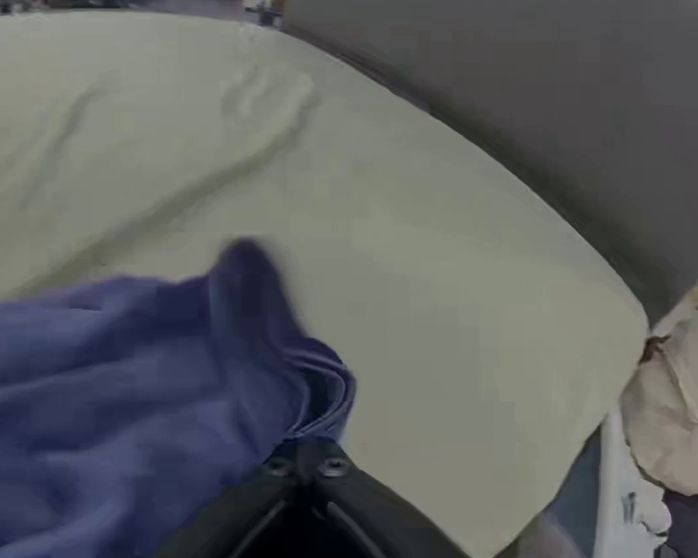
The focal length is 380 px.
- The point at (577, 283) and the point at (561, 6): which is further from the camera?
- The point at (561, 6) is further.
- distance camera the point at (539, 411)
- 9.9 inches or so.
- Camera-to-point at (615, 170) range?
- About 20.6 inches.
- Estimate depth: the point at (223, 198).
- 11.1 inches, roughly.
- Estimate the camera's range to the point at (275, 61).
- Close to 28.7 inches.
